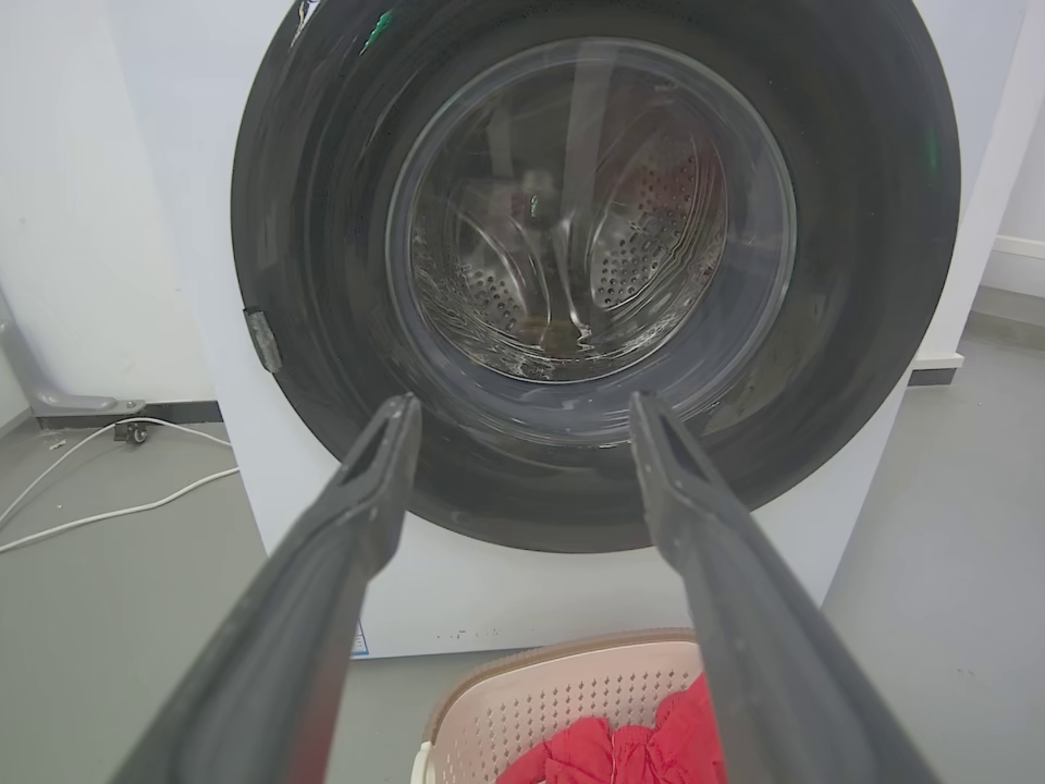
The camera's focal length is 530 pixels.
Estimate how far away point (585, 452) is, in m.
0.459
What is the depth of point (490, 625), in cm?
60.0
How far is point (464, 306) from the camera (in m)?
0.459
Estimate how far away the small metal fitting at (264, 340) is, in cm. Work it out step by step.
Real size ≈ 4.9 cm
Edge pixels: (251, 308), (277, 373)
Size in the image = √((277 − 251)² + (373 − 308)²) = 70 px
Distance from the camera = focal length × real size / size in the image = 530 × 4.9 / 70 = 37.1 cm
